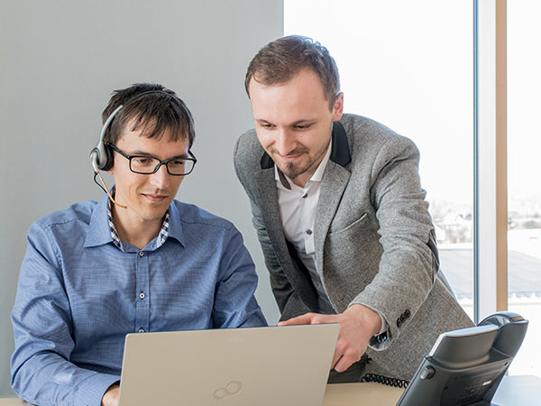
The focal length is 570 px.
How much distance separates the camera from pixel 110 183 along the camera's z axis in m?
2.20

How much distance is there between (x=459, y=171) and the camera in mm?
2921

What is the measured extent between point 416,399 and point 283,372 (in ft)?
0.80

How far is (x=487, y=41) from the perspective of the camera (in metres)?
2.85

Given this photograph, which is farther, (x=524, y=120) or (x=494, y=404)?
(x=524, y=120)

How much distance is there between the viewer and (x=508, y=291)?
9.82 ft

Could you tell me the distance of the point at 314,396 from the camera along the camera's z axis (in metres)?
1.11

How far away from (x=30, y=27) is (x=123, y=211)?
1113 mm

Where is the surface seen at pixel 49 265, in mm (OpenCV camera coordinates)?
(-568, 161, 1454)

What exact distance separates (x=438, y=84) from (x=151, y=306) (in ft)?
6.52

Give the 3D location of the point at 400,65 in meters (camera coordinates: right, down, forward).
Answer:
(0.64, -0.68, 2.81)

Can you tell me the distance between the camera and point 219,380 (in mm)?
985

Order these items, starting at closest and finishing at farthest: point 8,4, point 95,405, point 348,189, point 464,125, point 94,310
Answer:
point 95,405, point 94,310, point 348,189, point 8,4, point 464,125

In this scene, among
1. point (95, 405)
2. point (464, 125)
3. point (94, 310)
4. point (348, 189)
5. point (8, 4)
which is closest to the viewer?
point (95, 405)

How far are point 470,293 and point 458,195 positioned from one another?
510mm

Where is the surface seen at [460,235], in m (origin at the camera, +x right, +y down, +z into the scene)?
(0.98, 0.16, 2.93)

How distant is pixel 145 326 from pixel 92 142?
107 centimetres

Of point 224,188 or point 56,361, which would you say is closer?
point 56,361

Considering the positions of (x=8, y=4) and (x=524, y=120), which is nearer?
(x=8, y=4)

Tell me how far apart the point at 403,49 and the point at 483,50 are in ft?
1.38

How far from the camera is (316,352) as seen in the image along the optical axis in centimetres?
103

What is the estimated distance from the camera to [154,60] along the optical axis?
238 cm

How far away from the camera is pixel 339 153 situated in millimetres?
1759
